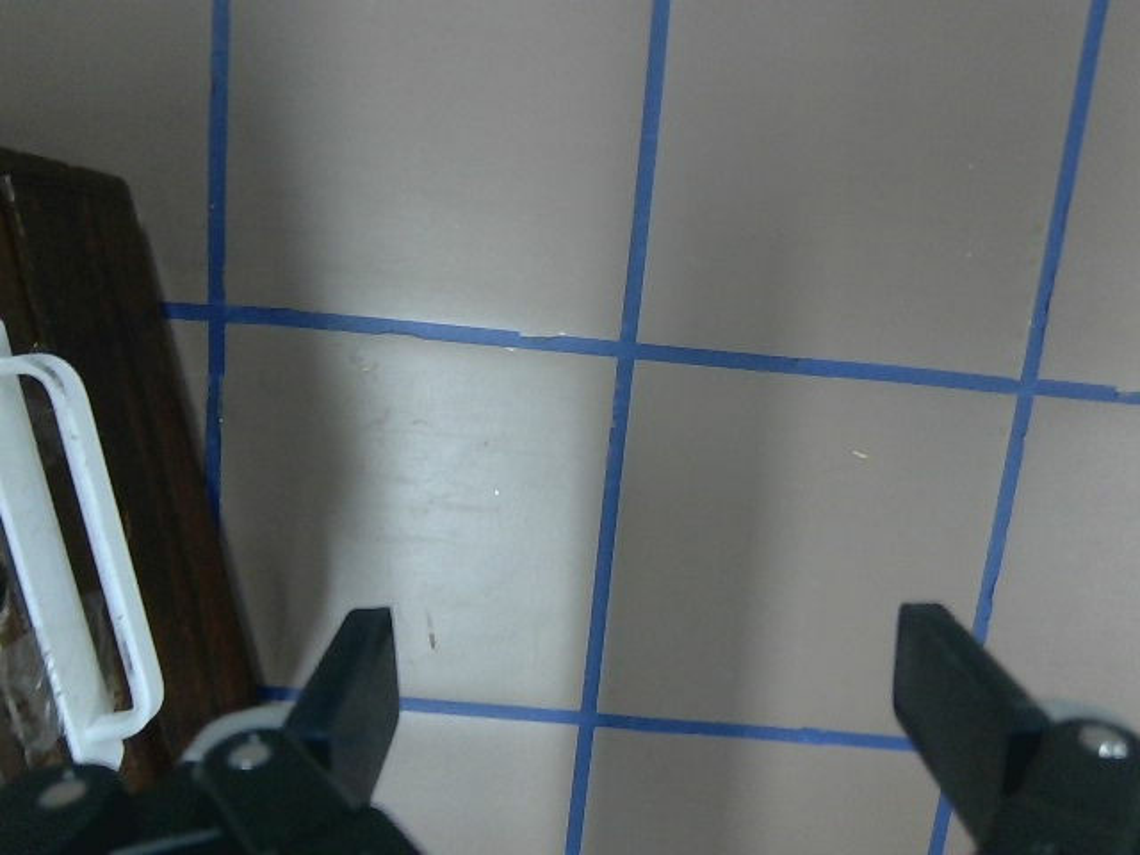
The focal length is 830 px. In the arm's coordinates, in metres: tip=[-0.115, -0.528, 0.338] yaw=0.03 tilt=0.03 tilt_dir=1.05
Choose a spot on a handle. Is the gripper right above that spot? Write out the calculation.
Handle: pixel (97, 731)
Spot straight below the gripper: (608, 388)
Gap right in the image: about -0.218 m
Gap up in the image: about -0.117 m
Image right, in the arm's axes = (cos(yaw), sin(yaw)) = (cos(0.03), sin(0.03)) = (1.000, 0.030)
Image up, in the arm's axes = (-sin(yaw), cos(yaw)) = (-0.030, 1.000)
Move = gap right * image right + gap up * image up = -0.218 * (1.000, 0.030) + (-0.117) * (-0.030, 1.000) = (-0.214, -0.124) m
New position = tip + move = (-0.115, -0.528) + (-0.214, -0.124) = (-0.329, -0.652) m
Distance to move = sqrt((-0.214)^2 + (-0.124)^2) = 0.247 m
Lined up (within 0.02 m)? 0.247 >= 0.02, so no
